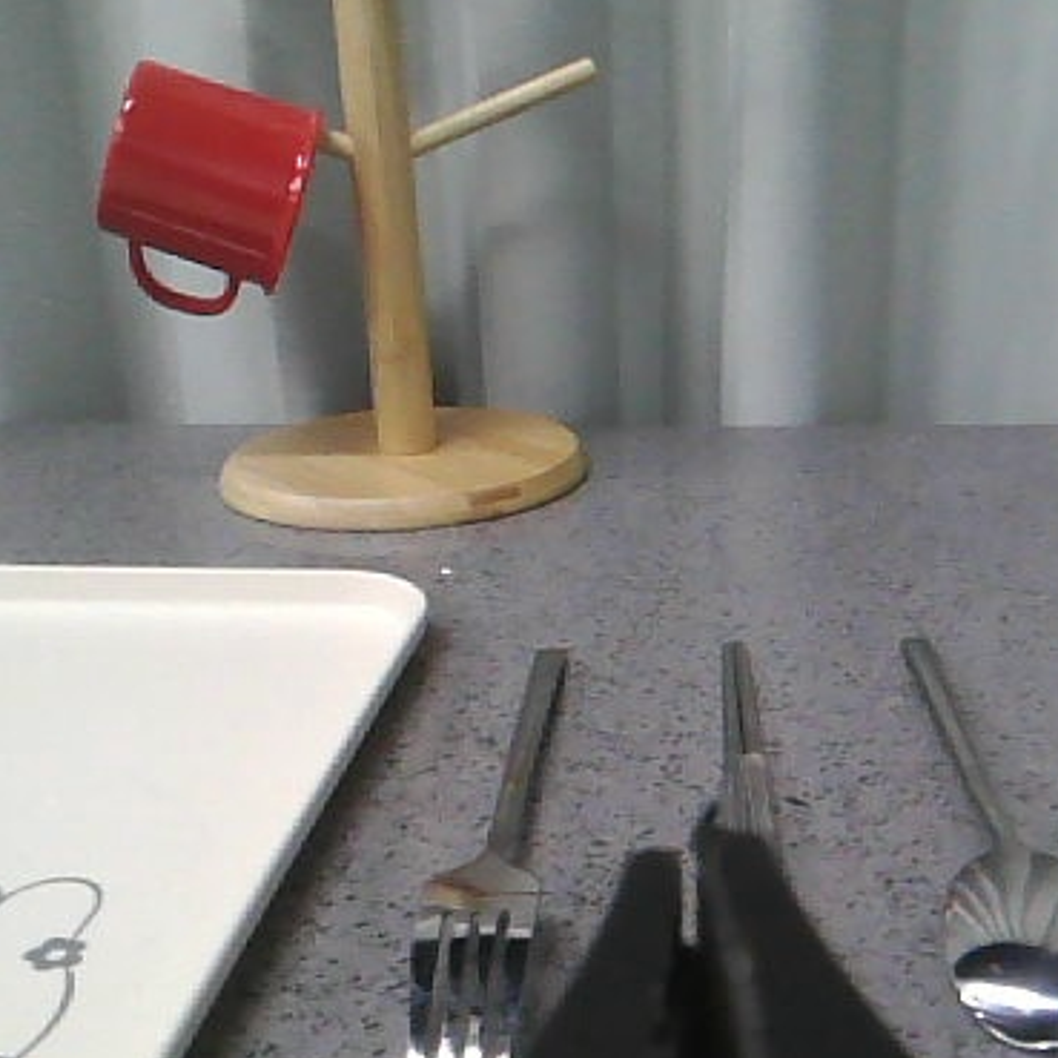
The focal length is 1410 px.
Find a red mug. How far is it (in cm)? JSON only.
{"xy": [207, 164], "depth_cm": 50.4}
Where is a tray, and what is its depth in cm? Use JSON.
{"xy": [47, 778], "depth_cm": 35.3}
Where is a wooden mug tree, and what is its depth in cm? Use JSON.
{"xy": [399, 465], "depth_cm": 56.8}
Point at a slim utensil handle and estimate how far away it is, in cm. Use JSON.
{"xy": [551, 663], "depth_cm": 41.5}
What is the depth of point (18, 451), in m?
0.63
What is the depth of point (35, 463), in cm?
61.5
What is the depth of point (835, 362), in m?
0.66
